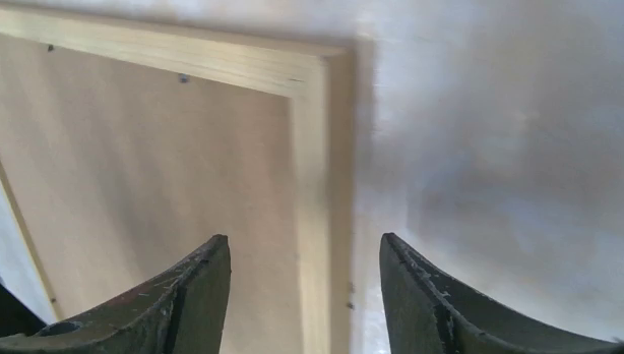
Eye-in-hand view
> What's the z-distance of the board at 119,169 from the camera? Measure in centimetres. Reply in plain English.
In camera coordinates, the board at 119,169 has a depth of 28.1 centimetres.
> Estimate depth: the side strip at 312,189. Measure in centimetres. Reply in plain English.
The side strip at 312,189 has a depth from the camera of 17.4 centimetres.
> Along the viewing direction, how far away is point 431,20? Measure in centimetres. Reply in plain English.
From the viewpoint of this photo, point 431,20 is 12.2 centimetres away.
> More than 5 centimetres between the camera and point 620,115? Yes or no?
yes
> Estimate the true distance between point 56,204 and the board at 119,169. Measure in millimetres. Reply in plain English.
Point 56,204 and the board at 119,169 are 155 millimetres apart.
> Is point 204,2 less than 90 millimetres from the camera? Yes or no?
no
